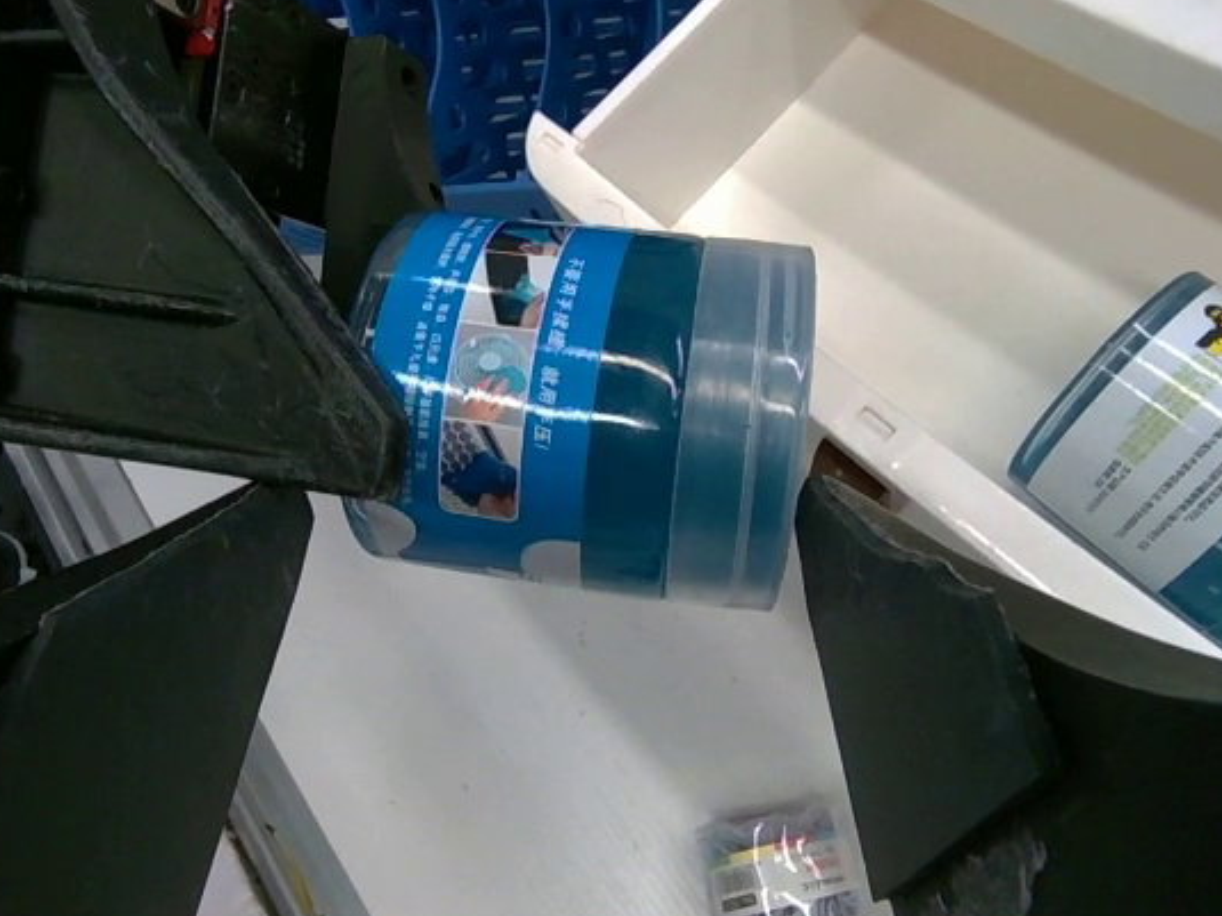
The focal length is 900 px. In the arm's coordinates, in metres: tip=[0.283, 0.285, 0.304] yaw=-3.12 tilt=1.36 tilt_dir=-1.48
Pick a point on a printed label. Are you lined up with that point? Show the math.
Printed label: at (1204, 423)
Going straight down, the gripper lands at: (549, 497)
Error right in the image ≈ 0.119 m
Error up in the image ≈ 0.022 m
Image right, in the arm's axes = (cos(yaw), sin(yaw)) = (cos(-3.12), sin(-3.12)) = (-1.000, -0.022)
Image up, in the arm's axes = (-sin(yaw), cos(yaw)) = (0.022, -1.000)
Move = error right × image right + error up × image up = 0.119 × (-1.000, -0.022) + 0.022 × (0.022, -1.000) = (-0.119, -0.025) m
Goal = tip + move = (0.283, 0.285) + (-0.119, -0.025) = (0.164, 0.260) m
Distance to move = √((-0.119)² + (-0.025)²) = 0.122 m
Lined up (within 0.02 m)? 0.122 ≥ 0.02, so no
